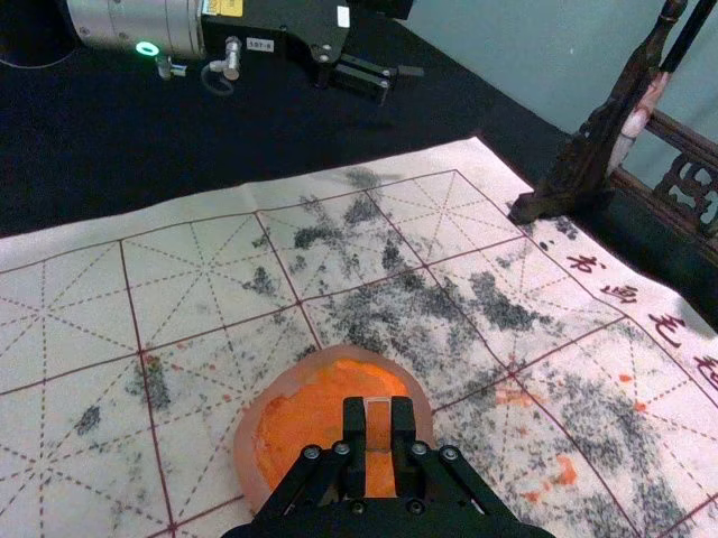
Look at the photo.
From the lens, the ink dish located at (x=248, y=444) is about 21.0 centimeters away.
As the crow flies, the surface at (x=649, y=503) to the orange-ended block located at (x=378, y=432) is 16.1 centimeters.
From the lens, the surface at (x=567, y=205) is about 37.0 centimeters away.
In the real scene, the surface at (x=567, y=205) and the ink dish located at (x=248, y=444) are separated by 31.2 centimeters, point to point.
